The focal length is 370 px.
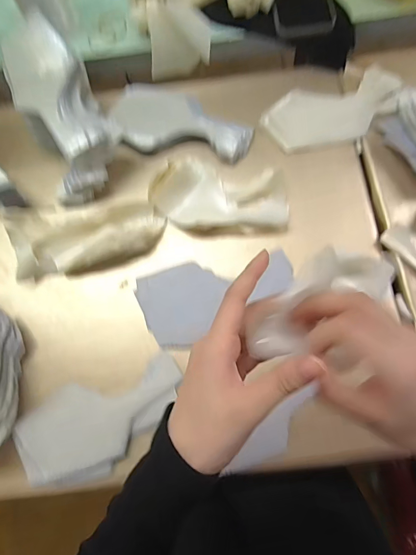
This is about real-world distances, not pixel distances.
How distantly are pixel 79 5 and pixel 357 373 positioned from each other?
635 mm

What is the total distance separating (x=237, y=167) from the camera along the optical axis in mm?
508

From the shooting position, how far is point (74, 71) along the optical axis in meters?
0.464

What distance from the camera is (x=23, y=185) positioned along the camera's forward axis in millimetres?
514

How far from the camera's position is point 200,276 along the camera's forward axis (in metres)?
0.465

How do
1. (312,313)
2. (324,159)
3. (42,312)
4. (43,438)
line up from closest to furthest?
(312,313), (43,438), (42,312), (324,159)

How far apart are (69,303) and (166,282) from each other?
12.5 cm

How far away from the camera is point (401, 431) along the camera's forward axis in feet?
0.783

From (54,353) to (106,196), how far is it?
0.711ft

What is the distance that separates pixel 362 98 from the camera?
51.4 centimetres

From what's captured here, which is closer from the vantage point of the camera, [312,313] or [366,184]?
[312,313]

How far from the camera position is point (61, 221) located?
487mm

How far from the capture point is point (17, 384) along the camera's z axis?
1.383ft

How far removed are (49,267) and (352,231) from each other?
386 millimetres

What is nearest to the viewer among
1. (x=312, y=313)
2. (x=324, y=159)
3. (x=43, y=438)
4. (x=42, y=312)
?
(x=312, y=313)

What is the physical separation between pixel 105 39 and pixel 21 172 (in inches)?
8.94

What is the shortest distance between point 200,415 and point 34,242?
0.337 metres

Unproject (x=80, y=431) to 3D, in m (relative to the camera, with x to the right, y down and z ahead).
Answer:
(-0.142, 0.171, 0.418)

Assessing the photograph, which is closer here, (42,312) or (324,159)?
(42,312)

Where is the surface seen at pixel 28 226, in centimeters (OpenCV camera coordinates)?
(-22.7, -6.4, 47.5)

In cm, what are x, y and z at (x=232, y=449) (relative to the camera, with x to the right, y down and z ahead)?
(1.4, 10.2, 22.3)

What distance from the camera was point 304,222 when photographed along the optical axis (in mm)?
485
